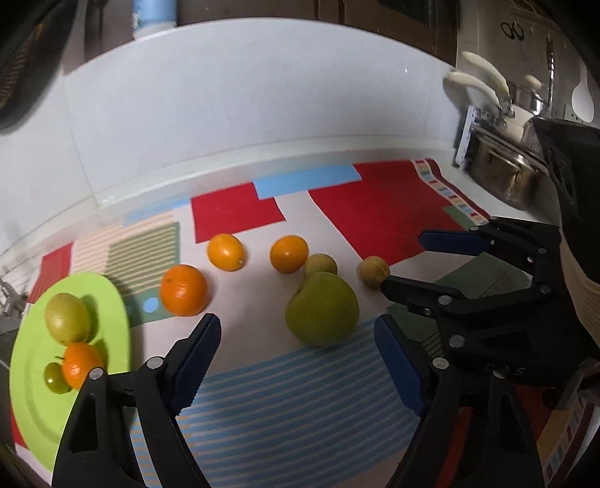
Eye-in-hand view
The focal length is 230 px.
Order the surface at x=270, y=271 and the surface at x=375, y=238 by distance to the camera: which is closest?
A) the surface at x=270, y=271 B) the surface at x=375, y=238
Answer: A
what is the distance from camera to the surface at x=389, y=181 minus the distance to the surface at x=434, y=334
A) 16.9cm B) 6.5cm C) 10.5cm
Answer: A
Checking: how far is the surface at x=495, y=243 from my camera right now?
A) 12.0cm B) 17.9cm C) 26.8cm
Answer: A
Quick check: how far is the surface at x=320, y=199 from the surface at x=375, y=238?
A) 32.3cm B) 9.1cm C) 17.1cm D) 61.1cm
Answer: B
What's the z-distance of the surface at x=185, y=74 from the camera?
A) 34.2cm B) 18.5cm
Answer: B
How far from the camera would you say the surface at x=320, y=199 is?
A) 18.1cm B) 29.0cm
Answer: B
Say how far the surface at x=270, y=271 is from the surface at x=185, y=74.
A) 17.7cm B) 25.4cm
Answer: B
